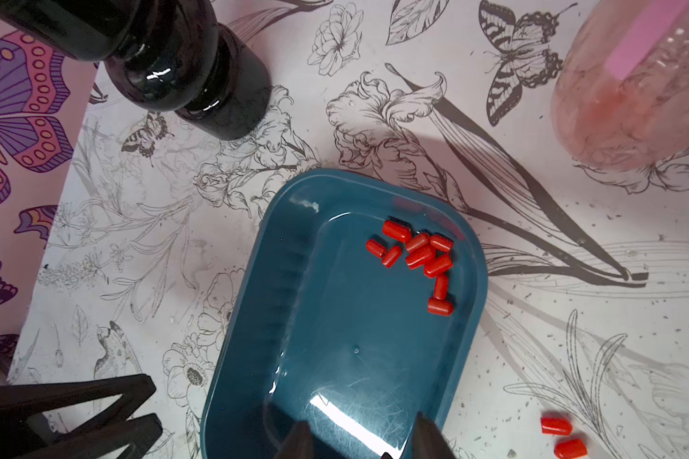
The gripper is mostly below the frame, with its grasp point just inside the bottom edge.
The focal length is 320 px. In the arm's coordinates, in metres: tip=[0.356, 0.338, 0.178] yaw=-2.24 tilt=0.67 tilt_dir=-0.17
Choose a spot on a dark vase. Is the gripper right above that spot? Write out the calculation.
Dark vase: at (178, 63)
Where the gripper would land: (439, 353)
Gap right in the image ≈ -0.181 m
Gap up in the image ≈ 0.206 m
Image right, in the arm's axes = (cos(yaw), sin(yaw)) = (cos(-2.24), sin(-2.24)) = (-0.620, -0.784)
Image up, in the arm's axes = (-sin(yaw), cos(yaw)) = (0.784, -0.620)
Move = gap right * image right + gap up * image up = -0.181 * (-0.620, -0.784) + 0.206 * (0.784, -0.620) = (0.274, 0.014) m
New position = tip + move = (0.356, 0.338) + (0.274, 0.014) = (0.630, 0.352) m
Length of the move = sqrt(0.274^2 + 0.014^2) = 0.274 m
Lined up (within 0.02 m)? 0.274 >= 0.02, so no
